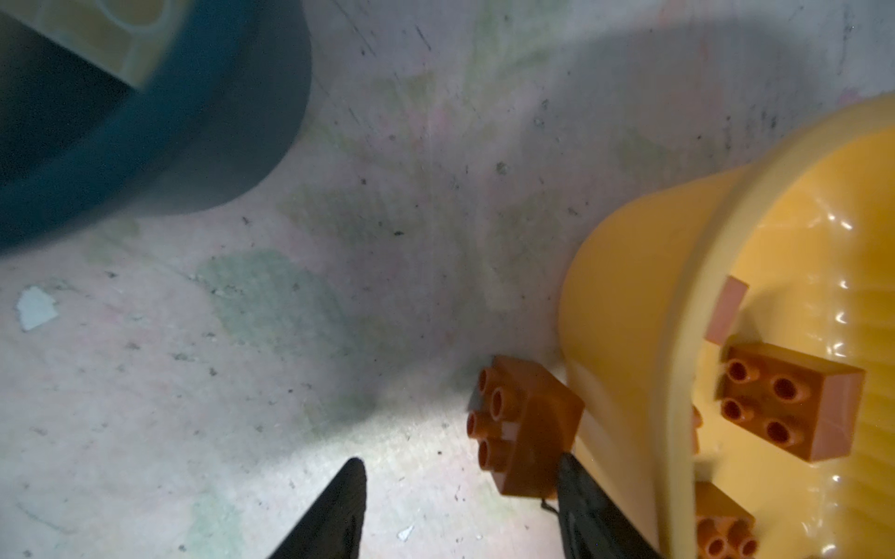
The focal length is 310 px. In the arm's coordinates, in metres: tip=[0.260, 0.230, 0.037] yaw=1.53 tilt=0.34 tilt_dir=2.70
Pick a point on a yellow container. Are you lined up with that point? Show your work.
Yellow container: at (788, 222)
Spot straight below the gripper: (442, 421)
Error right in the image ~ 0.148 m
Error up in the image ~ 0.071 m
Image right, in the arm's axes = (cos(yaw), sin(yaw)) = (cos(1.53), sin(1.53)) = (0.041, 0.999)
Image up, in the arm's axes = (-sin(yaw), cos(yaw)) = (-0.999, 0.041)
Move = error right * image right + error up * image up = 0.148 * (0.041, 0.999) + 0.071 * (-0.999, 0.041) = (-0.065, 0.151) m
Target = tip + move = (0.260, 0.230) + (-0.065, 0.151) = (0.195, 0.381) m
Distance to move = sqrt((-0.065)**2 + 0.151**2) = 0.164 m
Lined up (within 0.02 m)? 0.164 >= 0.02, so no
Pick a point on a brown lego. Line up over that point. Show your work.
Brown lego: at (523, 427)
Spot straight below the gripper: (442, 421)
Error right in the image ~ 0.020 m
Error up in the image ~ 0.014 m
Image right, in the arm's axes = (cos(yaw), sin(yaw)) = (cos(1.53), sin(1.53)) = (0.041, 0.999)
Image up, in the arm's axes = (-sin(yaw), cos(yaw)) = (-0.999, 0.041)
Move = error right * image right + error up * image up = 0.020 * (0.041, 0.999) + 0.014 * (-0.999, 0.041) = (-0.013, 0.021) m
Target = tip + move = (0.260, 0.230) + (-0.013, 0.021) = (0.247, 0.251) m
Distance to move = sqrt((-0.013)**2 + 0.021**2) = 0.025 m
Lined up before the move (within 0.02 m)? 0.025 >= 0.02, so no
